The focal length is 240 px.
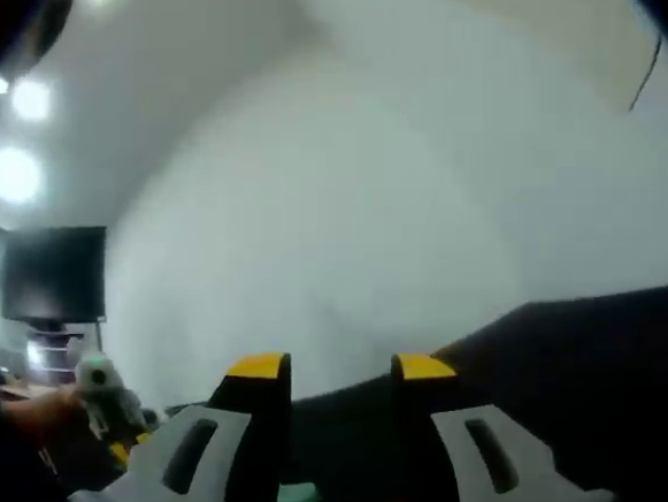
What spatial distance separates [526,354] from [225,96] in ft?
5.452

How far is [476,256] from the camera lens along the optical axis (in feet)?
1.825

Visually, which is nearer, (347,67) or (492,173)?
(492,173)

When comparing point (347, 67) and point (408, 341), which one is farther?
point (347, 67)

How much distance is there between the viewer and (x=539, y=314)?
30.4 cm

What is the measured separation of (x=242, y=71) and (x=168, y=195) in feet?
2.770

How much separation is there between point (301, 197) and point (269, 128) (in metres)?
0.410

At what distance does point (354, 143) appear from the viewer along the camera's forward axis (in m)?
0.755

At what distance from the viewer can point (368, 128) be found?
2.439ft

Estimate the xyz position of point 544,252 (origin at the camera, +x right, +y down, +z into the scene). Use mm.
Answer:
(383, 7, 322)

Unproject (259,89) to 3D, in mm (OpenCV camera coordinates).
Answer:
(-397, -841, 1029)

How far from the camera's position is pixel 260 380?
0.250 ft

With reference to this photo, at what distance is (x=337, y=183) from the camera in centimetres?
75.3

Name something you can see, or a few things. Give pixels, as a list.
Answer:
- black screen (54, 274)

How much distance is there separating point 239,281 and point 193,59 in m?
1.204

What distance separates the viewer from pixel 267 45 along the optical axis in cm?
101.7

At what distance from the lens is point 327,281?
0.708 metres
